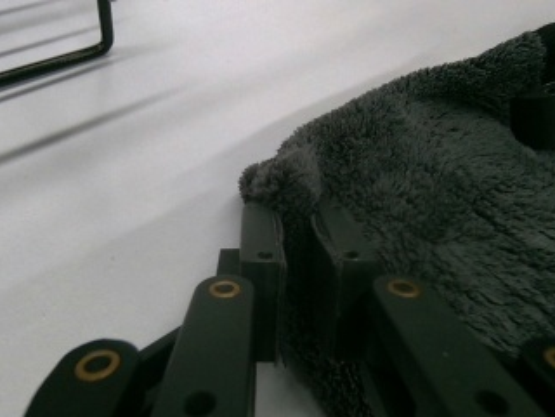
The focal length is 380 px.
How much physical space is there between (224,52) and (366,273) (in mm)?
116

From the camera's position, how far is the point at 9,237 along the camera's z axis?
10.1cm

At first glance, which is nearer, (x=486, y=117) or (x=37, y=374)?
(x=37, y=374)

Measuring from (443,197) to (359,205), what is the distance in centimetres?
2.7

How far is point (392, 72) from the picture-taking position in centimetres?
17.5

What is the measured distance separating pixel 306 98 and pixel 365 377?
11.1cm

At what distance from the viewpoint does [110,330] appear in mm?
99

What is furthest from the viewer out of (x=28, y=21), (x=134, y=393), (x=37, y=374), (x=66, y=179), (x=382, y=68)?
(x=382, y=68)

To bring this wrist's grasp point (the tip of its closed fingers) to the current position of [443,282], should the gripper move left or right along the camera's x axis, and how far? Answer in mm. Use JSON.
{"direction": "right", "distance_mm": 42}

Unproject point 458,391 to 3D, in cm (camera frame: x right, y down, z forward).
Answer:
(2.3, 2.3, 4.8)

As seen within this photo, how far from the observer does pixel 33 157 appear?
0.112 meters

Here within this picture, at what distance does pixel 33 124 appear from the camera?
0.383 ft

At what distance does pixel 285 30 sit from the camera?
168 mm

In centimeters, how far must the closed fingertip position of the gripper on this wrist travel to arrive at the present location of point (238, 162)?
3.4

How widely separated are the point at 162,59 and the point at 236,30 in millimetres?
37

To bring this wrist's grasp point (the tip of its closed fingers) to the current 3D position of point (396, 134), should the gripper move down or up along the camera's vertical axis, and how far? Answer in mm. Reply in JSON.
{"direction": "up", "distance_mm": 31}

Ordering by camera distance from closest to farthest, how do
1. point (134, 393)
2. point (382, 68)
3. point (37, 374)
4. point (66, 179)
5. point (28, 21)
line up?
point (134, 393), point (37, 374), point (66, 179), point (28, 21), point (382, 68)

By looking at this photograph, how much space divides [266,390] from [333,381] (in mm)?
16

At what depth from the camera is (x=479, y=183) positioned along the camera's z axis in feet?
0.396

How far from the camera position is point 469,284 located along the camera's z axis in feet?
0.341

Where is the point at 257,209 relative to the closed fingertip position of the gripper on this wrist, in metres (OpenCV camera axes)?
(-0.007, -0.007, -0.021)

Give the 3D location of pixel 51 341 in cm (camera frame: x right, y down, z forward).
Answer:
(-5.9, 3.5, 9.4)

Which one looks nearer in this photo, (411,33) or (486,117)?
(486,117)

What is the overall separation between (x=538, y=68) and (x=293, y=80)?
3.39 inches

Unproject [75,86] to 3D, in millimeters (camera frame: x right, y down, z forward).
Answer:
(-71, -43, 127)

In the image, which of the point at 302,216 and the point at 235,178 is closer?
the point at 302,216

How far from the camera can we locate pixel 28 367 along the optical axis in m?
0.090
